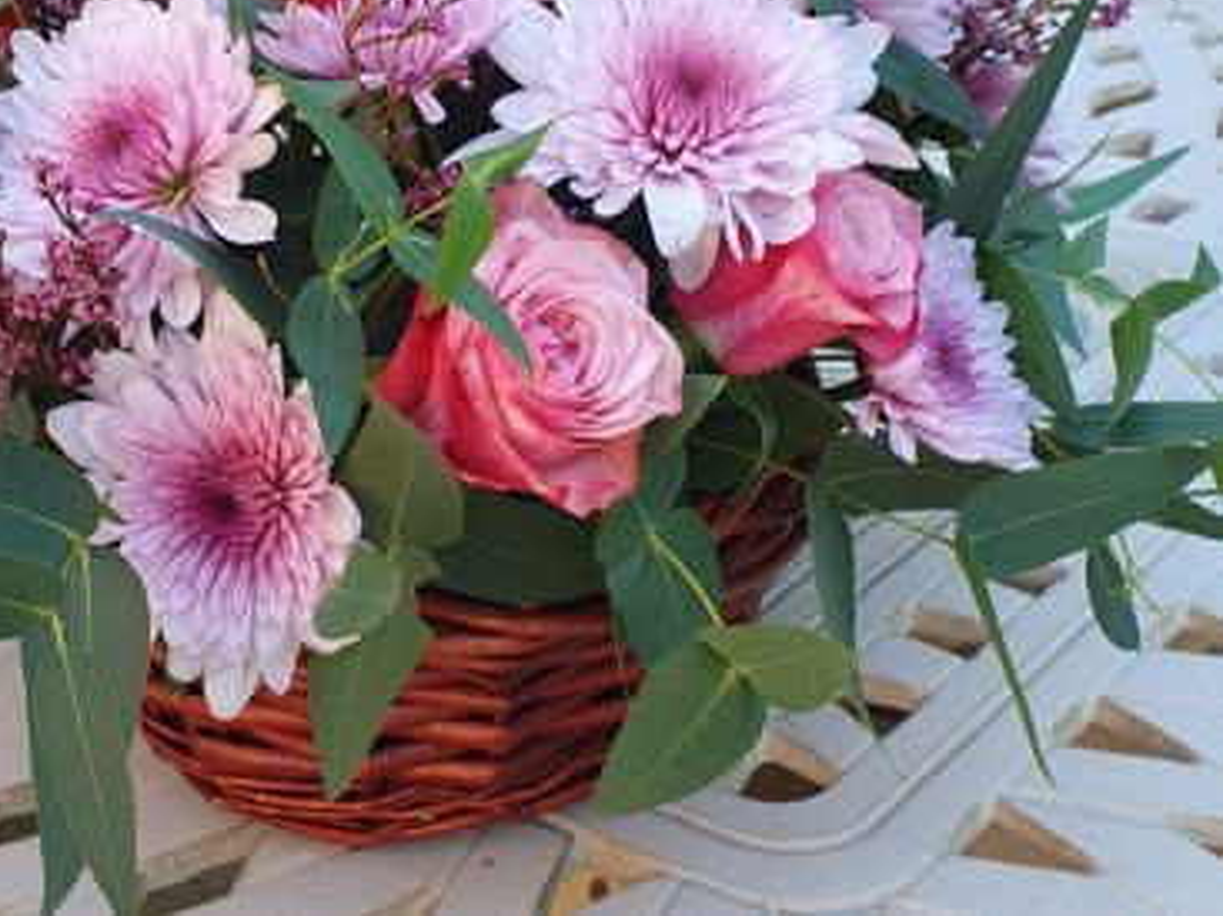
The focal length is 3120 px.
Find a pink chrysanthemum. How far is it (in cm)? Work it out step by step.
Position in the image: (690, 95)
Opposite edges: (502, 35), (913, 165)
Apparent span = sqrt((913 - 502)^2 + (165 - 35)^2) = 431 px
Physical span ≈ 8.5 cm
Distance from the camera = focal length * physical span / apparent span = 3120 * 8.5 / 431 = 61.5 cm
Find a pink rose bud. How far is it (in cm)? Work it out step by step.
Position in the image: (569, 369)
Opposite edges: (529, 489), (542, 188)
Apparent span = sqrt((542 - 529)^2 + (489 - 188)^2) = 301 px
Physical span ≈ 5.8 cm
Distance from the camera = focal length * physical span / apparent span = 3120 * 5.8 / 301 = 60.1 cm
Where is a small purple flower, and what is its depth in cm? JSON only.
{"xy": [392, 38], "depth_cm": 61.7}
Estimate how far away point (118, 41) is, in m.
0.627
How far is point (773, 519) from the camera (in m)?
0.686
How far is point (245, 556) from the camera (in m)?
0.613
